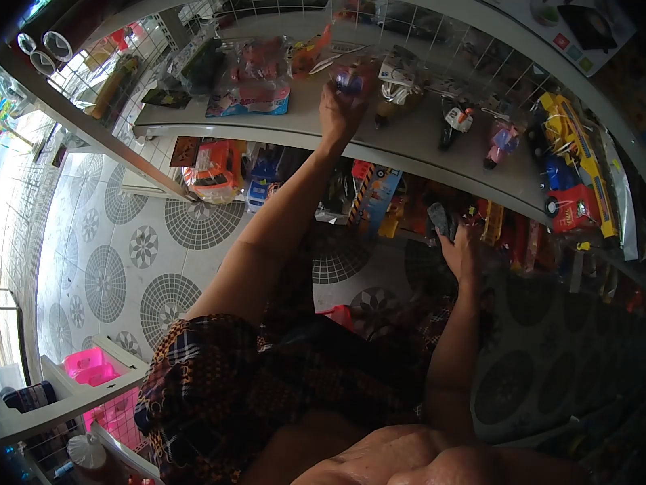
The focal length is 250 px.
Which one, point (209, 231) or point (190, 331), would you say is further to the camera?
point (209, 231)

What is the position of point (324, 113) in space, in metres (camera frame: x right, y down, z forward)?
(0.003, -0.209, 0.366)

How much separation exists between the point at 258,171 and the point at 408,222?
1.533 feet

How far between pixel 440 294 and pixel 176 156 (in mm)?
888

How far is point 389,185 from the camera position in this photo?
1.882 feet

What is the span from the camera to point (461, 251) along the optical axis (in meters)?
0.336

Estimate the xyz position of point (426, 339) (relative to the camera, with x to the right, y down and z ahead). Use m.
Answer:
(0.198, 0.185, 0.421)

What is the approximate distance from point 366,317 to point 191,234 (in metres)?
0.722

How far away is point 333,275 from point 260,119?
1.862 ft

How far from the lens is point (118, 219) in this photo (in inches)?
34.67

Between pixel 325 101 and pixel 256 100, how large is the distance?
0.172m

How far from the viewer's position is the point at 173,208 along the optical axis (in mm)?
887

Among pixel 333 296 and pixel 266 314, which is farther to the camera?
pixel 333 296

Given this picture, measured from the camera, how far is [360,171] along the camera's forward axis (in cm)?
58.7

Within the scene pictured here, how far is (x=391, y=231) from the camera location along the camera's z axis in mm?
733

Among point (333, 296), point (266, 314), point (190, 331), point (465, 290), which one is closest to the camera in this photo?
point (190, 331)

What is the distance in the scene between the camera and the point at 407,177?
2.362 ft

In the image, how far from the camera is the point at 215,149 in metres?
0.583

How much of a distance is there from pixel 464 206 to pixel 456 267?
1.316ft

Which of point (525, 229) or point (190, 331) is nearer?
point (190, 331)

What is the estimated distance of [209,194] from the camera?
26.51 inches

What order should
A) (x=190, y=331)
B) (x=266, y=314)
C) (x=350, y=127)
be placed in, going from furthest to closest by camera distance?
(x=266, y=314) → (x=350, y=127) → (x=190, y=331)

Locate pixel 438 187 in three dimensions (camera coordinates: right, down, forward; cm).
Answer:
(34.9, -16.9, 68.3)
